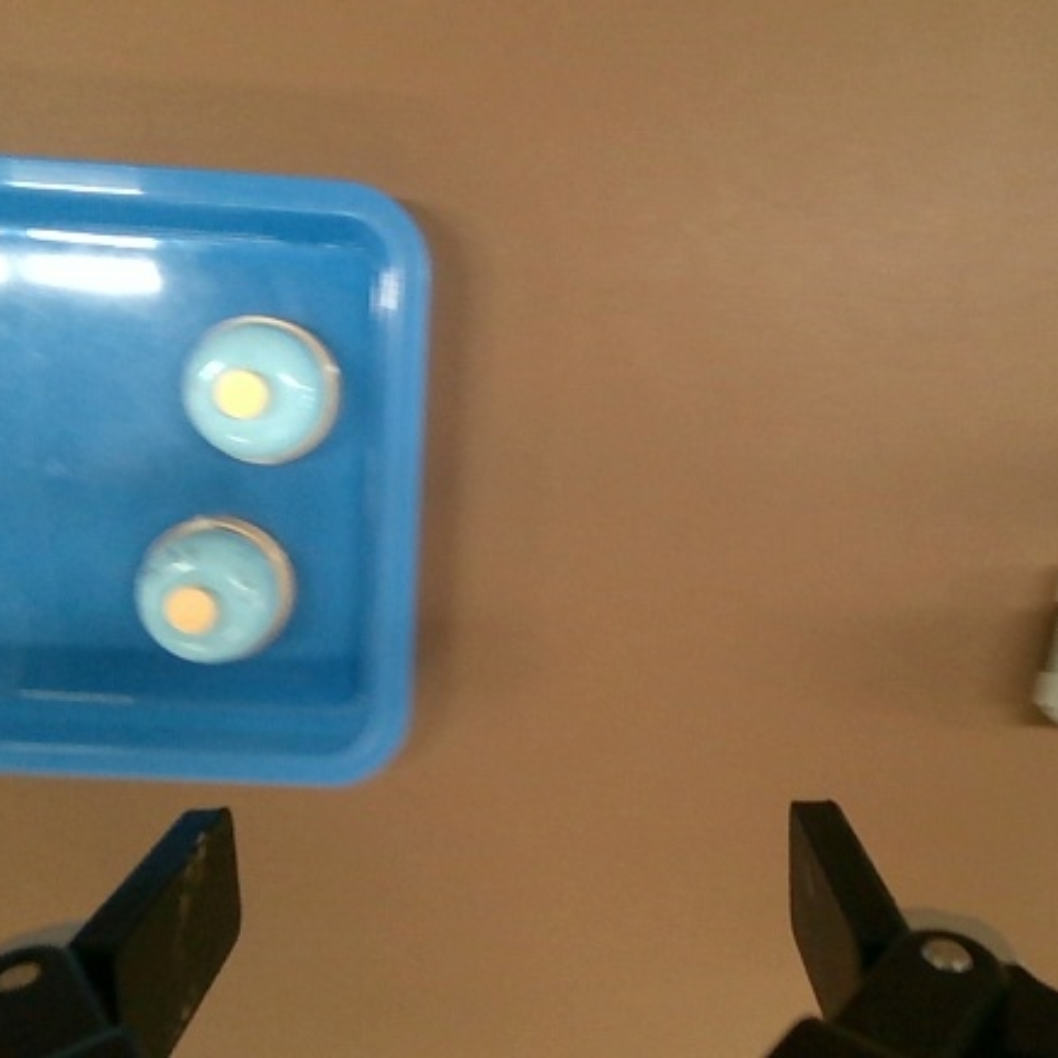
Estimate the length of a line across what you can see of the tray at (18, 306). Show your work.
Real size ≈ 26.0 cm
Edges: (87, 775), (114, 166)
Size in pixels = √((114 − 87)² + (775 − 166)²) = 610 px
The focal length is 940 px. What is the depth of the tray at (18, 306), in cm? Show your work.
Depth = focal length × real size ÷ size in pixels = 940 × 26.0 ÷ 610 = 40.1 cm
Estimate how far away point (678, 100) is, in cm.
41.1
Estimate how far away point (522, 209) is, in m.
0.41
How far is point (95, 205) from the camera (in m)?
0.38
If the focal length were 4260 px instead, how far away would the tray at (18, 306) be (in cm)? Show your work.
Depth = focal length × real size ÷ size in pixels = 4260 × 26.0 ÷ 610 = 181.6 cm
